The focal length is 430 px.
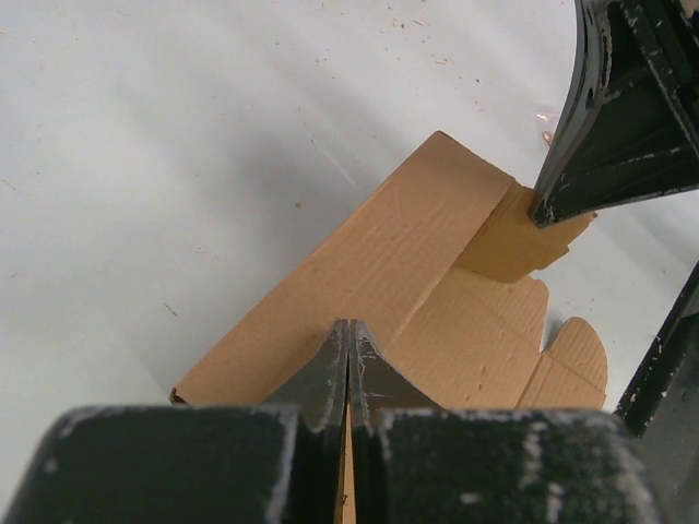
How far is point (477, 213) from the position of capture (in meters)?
0.201

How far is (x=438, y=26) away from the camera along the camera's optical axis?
0.418m

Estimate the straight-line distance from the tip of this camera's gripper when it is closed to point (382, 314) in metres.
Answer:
0.021

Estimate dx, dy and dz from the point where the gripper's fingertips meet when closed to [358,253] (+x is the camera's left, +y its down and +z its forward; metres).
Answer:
(-0.004, -0.023, 0.028)

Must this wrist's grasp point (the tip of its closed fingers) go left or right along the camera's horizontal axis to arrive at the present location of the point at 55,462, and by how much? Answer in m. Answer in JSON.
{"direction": "left", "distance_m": 0.020}

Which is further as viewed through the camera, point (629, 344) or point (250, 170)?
point (629, 344)

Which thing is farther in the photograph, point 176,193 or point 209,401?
point 176,193

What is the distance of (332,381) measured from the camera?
90 millimetres

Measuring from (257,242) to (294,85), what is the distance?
0.467 feet

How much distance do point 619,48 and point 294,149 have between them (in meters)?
0.205

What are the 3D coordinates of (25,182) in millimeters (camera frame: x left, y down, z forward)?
(189, -48, 244)

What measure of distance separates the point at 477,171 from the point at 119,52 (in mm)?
265

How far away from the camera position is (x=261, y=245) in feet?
0.884

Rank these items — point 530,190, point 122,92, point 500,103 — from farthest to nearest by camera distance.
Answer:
point 500,103
point 122,92
point 530,190

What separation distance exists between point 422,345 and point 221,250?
0.452 ft

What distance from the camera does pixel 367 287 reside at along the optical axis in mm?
170

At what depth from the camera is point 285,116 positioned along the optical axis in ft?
1.042

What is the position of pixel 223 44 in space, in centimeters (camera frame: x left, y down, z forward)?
(10.1, -17.3, 33.1)

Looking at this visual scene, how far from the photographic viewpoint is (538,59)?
443 mm

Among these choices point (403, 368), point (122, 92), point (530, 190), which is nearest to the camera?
point (530, 190)

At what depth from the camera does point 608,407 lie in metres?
0.291

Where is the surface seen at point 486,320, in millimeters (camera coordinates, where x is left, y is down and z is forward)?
(-90, 37, 289)

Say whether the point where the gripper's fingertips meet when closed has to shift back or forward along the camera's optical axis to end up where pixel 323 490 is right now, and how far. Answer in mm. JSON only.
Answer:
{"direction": "back", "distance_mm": 95}

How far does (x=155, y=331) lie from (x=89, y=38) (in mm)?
222

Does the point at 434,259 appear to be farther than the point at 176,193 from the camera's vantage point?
No

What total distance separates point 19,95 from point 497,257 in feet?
1.054

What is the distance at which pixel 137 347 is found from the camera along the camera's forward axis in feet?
0.737
